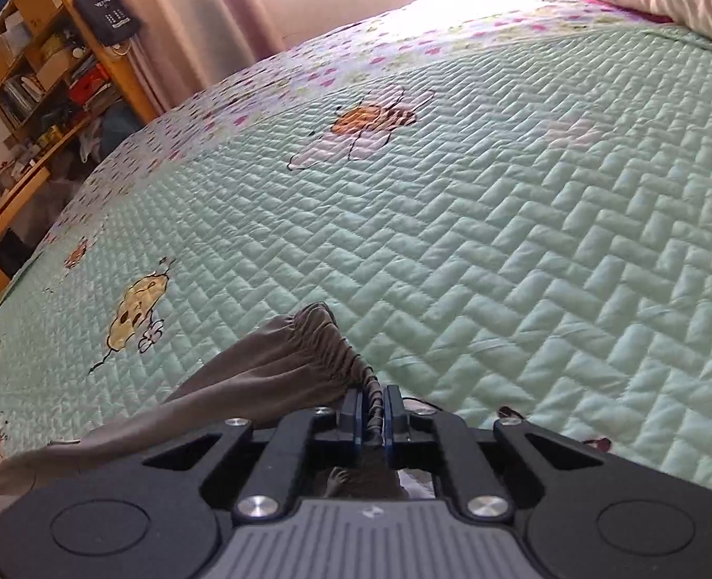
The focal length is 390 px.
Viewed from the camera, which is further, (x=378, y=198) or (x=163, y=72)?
(x=163, y=72)

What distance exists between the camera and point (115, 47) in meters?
1.469

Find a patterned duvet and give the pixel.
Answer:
[698, 5]

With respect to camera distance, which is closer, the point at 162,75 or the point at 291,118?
the point at 291,118

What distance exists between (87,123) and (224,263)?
7.183 ft

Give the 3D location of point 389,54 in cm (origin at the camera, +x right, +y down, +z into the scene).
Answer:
(5.3, -40.4, 58.3)

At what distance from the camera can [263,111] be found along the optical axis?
61.0 cm

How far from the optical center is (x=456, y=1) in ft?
2.658

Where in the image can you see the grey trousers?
[268, 361]

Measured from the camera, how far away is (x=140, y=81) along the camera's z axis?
1689 millimetres

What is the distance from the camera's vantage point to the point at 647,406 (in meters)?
0.121

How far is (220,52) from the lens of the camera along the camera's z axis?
1.702 meters

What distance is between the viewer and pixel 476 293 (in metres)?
0.193

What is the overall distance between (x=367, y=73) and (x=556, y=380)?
1.793ft

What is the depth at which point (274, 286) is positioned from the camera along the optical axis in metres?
0.264

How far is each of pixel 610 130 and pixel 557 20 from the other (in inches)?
17.12

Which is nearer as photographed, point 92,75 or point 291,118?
point 291,118

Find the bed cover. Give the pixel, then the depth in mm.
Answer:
(531, 247), 199 mm

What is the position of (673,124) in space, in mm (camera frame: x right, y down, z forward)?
(253, -137, 215)

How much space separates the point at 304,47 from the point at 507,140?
3.149 feet
